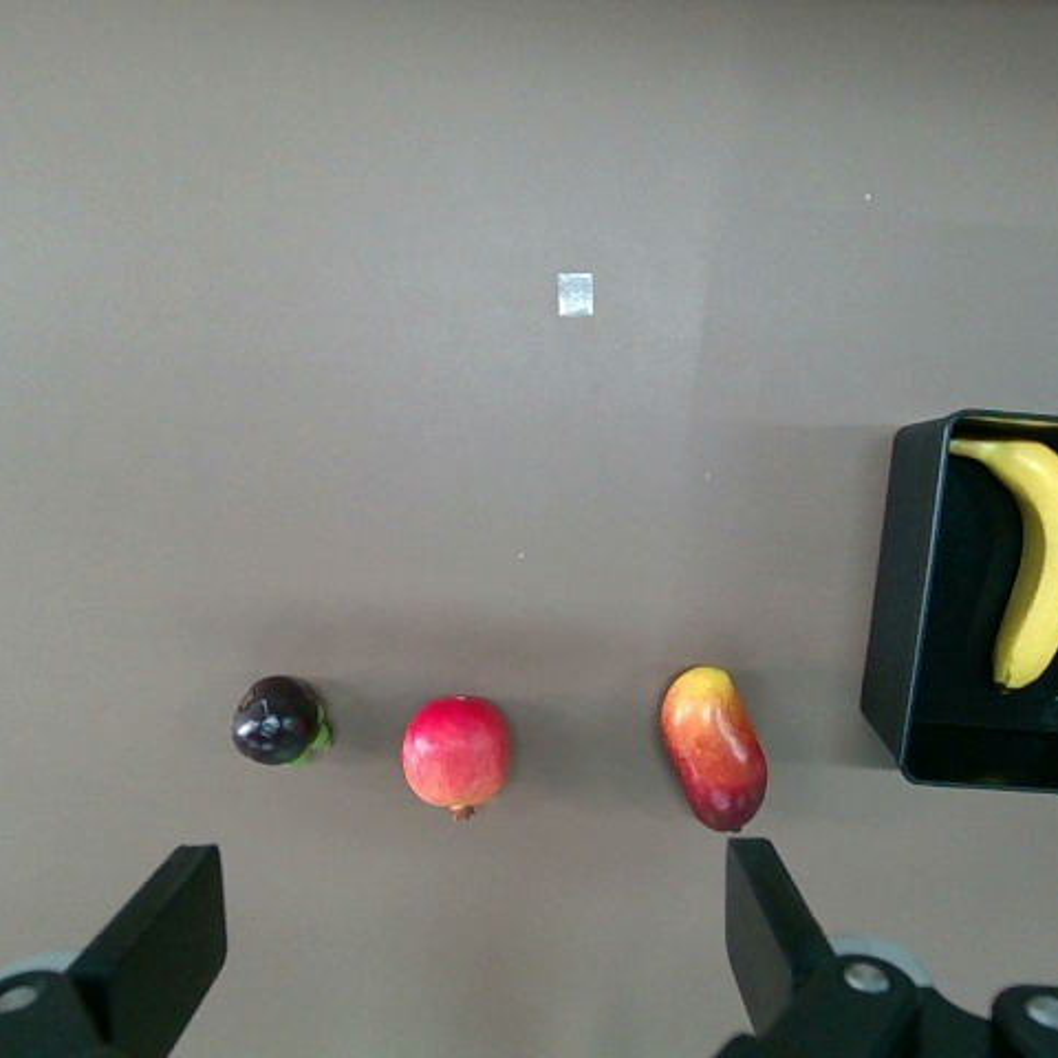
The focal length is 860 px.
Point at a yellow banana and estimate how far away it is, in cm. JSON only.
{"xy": [1039, 479], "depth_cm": 58.8}
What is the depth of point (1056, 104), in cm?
58.6
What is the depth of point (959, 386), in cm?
61.4
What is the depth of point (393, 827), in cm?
66.2
